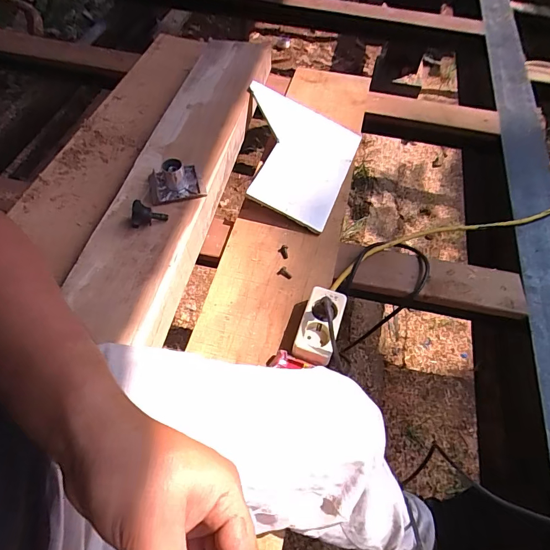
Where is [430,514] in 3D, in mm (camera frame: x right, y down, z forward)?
(245, 376, 619)

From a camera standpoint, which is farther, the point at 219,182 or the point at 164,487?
the point at 219,182

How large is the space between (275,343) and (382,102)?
74.5cm

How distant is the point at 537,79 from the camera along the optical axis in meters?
1.323

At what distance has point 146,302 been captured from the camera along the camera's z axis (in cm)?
55.2

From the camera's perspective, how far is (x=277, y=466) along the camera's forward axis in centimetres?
40.2

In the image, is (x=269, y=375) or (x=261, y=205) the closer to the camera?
(x=269, y=375)

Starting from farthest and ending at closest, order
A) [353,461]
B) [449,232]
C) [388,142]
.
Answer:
[388,142]
[449,232]
[353,461]

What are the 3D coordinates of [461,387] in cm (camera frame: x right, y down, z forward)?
(76.6, 45.9, 161.5)

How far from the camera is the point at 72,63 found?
106.8cm

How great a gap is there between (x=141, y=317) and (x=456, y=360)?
1.527 meters

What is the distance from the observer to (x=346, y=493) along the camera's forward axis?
16.70 inches

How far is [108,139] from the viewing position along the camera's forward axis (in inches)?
33.10

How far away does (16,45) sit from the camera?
1.066 metres

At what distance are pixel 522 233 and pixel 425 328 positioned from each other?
1046 mm

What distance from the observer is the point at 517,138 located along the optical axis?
37.11 inches

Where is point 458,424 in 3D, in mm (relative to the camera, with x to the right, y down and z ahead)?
(708, 576, 1522)

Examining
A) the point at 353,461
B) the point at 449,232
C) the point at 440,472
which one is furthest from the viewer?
the point at 449,232

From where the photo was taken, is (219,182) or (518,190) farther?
(518,190)

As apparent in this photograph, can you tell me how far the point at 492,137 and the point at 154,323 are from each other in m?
0.905

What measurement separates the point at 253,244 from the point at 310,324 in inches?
7.74

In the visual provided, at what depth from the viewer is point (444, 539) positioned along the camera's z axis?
0.595 meters

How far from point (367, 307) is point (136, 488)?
159.1 centimetres
